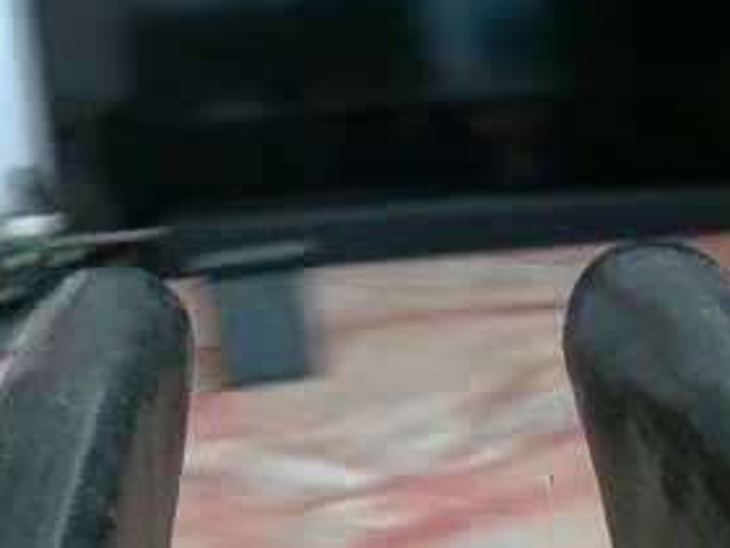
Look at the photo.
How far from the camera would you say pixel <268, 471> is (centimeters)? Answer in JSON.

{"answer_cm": 52.1}

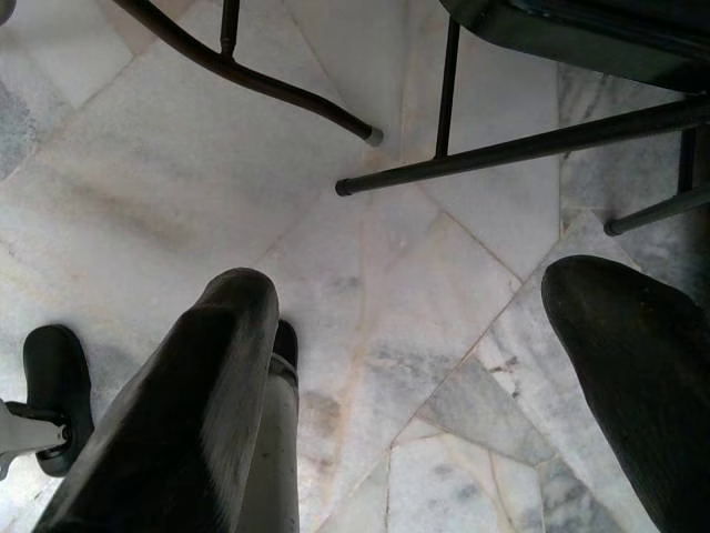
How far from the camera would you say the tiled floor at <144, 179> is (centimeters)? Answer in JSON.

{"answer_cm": 61.3}

